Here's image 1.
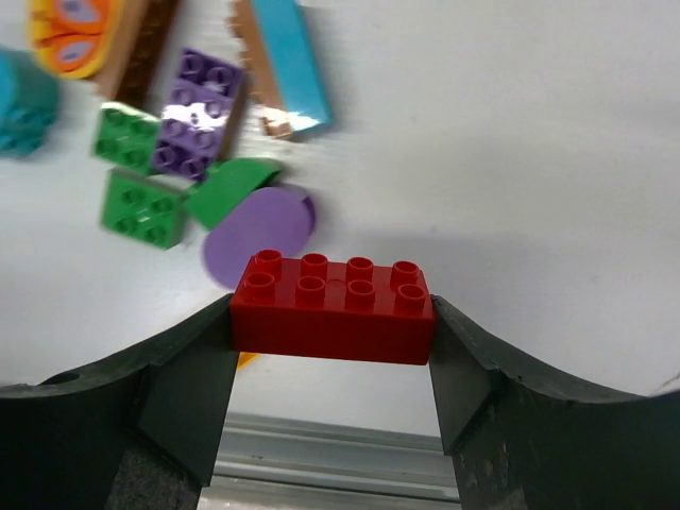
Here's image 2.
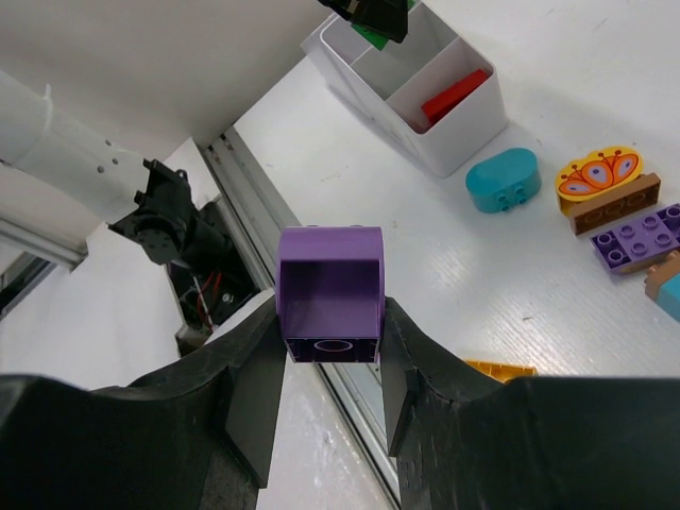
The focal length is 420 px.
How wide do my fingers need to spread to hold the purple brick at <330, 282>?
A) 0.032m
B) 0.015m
A
